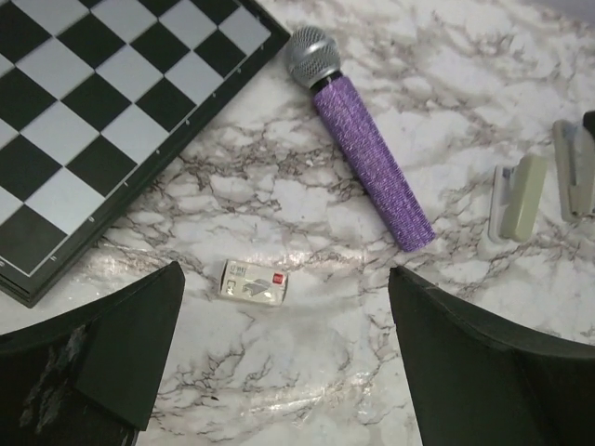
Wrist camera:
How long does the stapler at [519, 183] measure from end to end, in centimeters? I make the stapler at [519, 183] about 10.0 cm.
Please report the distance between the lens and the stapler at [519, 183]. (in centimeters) 42.2 cm or so.
